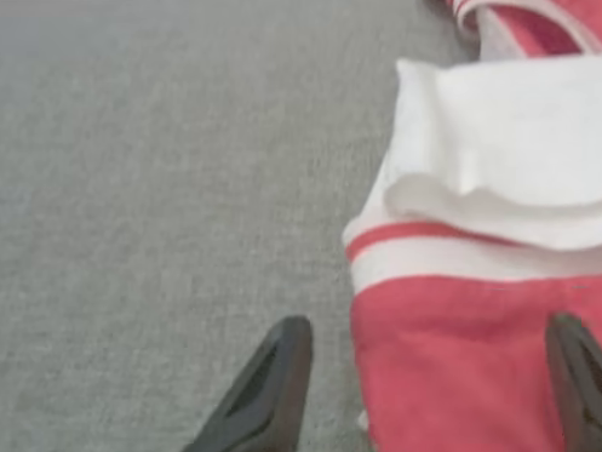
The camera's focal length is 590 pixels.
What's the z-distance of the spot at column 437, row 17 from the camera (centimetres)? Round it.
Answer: 23 centimetres
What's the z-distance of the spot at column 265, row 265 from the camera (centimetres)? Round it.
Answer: 14 centimetres
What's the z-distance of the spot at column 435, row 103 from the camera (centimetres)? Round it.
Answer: 13 centimetres
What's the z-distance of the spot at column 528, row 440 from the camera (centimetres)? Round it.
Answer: 9 centimetres
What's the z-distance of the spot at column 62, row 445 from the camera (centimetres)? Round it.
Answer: 12 centimetres
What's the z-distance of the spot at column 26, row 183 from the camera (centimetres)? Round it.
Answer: 18 centimetres
